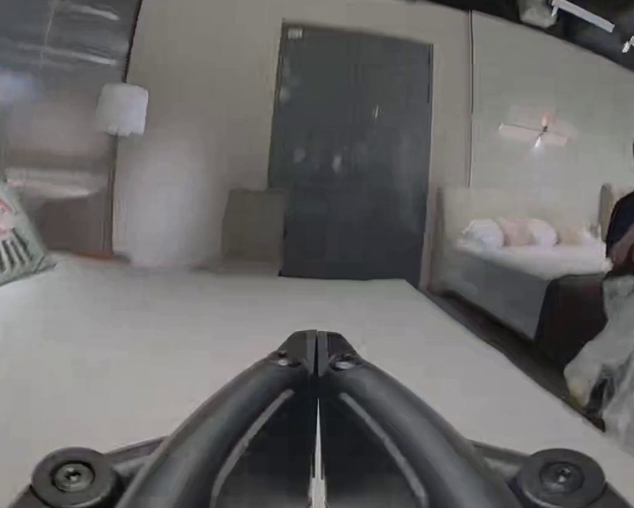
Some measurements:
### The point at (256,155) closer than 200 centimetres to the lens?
Nope.

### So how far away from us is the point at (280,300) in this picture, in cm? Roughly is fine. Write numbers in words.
One hundred eighteen centimetres.

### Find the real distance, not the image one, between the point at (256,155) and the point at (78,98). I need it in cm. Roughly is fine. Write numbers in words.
One hundred forty-nine centimetres.

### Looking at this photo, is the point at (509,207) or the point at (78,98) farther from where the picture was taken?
The point at (509,207).

